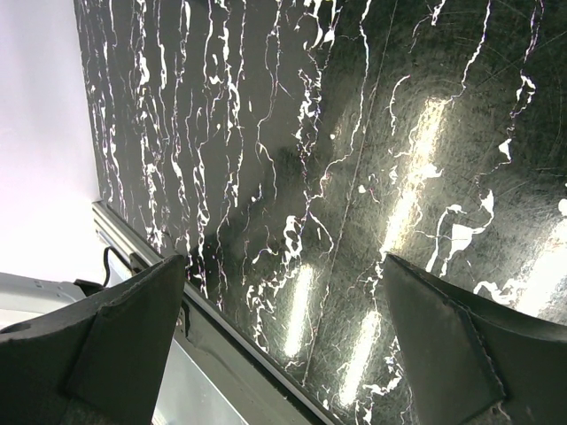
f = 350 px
<question>Less than 0.9 meters from the camera: is that where point column 115, row 118 is? Yes or no?</question>
<answer>yes</answer>
<question>Less than 0.1 meters from the camera: is that where point column 440, row 210 is? Yes or no?</question>
<answer>no</answer>
<question>Less than 0.19 meters from the camera: is that where point column 384, row 150 is? Yes or no?</question>
<answer>no</answer>
<question>Less than 0.09 meters from the camera: is that where point column 444, row 81 is? Yes or no?</question>
<answer>no</answer>
<question>Less than 1.5 meters from the camera: is that where point column 112, row 142 is? Yes or no?</question>
<answer>yes</answer>
